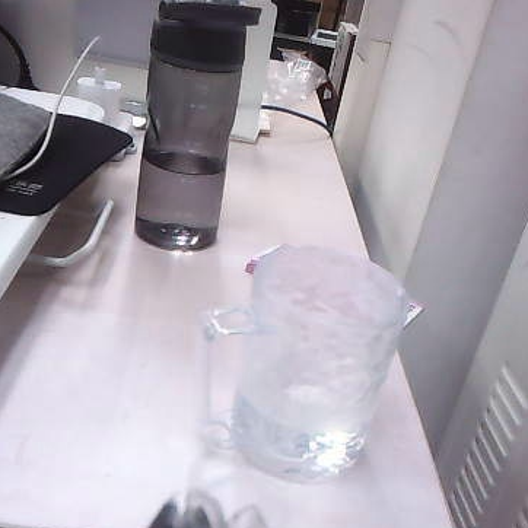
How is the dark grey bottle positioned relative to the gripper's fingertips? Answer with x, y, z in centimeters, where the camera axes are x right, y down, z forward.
(-3.1, -13.5, 38.5)
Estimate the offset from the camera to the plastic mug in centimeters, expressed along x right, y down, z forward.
(3.2, 4.8, 31.2)
